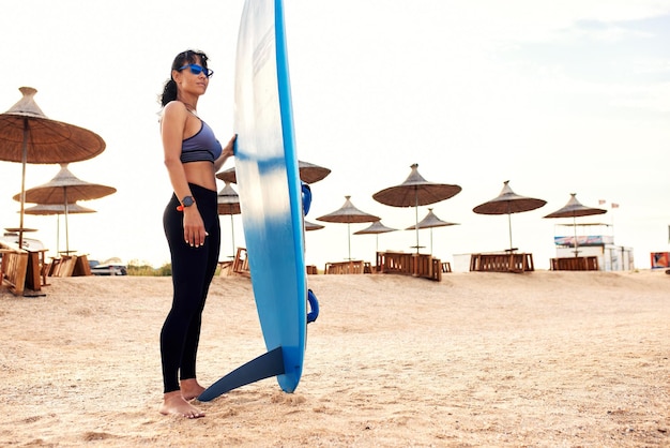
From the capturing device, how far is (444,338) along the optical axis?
5961 mm

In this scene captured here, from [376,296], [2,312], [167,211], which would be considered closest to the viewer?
[167,211]

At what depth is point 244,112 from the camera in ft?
9.45

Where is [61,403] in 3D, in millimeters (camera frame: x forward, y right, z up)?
(3074, -1523, -999)

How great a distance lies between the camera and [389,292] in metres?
11.2

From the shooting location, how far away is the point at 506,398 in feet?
9.21

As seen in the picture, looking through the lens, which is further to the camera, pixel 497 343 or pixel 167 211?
pixel 497 343

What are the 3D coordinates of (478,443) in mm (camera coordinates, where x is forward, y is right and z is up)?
(2074, 541, -823)

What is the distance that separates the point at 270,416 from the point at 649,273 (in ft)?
64.0

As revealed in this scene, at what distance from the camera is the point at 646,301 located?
1205cm

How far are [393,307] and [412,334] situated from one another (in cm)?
338

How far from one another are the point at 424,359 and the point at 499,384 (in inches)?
42.0

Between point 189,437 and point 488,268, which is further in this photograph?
point 488,268

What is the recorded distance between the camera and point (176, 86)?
9.20 feet

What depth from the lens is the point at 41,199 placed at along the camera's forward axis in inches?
553

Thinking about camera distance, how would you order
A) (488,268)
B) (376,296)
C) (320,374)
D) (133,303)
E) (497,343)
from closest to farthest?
(320,374) → (497,343) → (133,303) → (376,296) → (488,268)

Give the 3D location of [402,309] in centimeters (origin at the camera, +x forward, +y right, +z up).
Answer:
(984, 121, -152)

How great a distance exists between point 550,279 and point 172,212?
47.3 feet

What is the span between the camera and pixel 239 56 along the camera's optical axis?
10.2ft

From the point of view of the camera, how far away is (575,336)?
534 cm

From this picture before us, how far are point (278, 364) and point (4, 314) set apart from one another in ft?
19.1

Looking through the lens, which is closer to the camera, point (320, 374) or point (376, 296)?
point (320, 374)

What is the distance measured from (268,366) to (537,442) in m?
1.24
